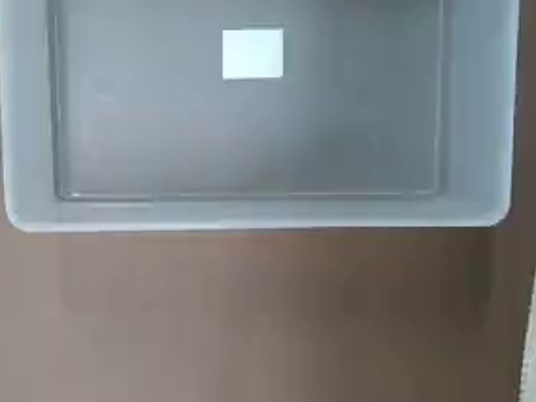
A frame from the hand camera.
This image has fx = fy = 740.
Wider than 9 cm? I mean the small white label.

No.

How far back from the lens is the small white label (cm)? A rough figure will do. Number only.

55

